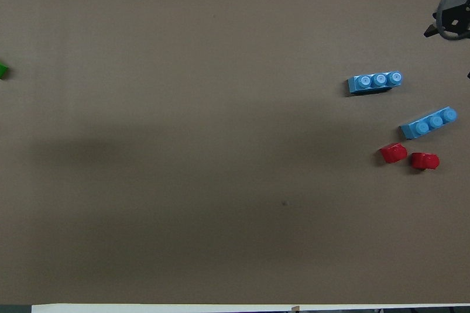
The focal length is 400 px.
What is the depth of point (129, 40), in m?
0.878
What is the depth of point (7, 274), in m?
0.811
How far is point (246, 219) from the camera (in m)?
0.828
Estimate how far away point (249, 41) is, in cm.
87.7
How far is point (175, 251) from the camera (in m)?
0.821
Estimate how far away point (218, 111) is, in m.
0.854
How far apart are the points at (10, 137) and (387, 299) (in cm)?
84.7
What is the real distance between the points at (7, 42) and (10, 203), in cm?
34.5
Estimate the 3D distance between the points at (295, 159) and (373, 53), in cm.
28.9
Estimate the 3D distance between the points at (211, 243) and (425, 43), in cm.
62.9
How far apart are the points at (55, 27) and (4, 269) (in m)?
0.513
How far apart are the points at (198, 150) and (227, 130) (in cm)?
7.4
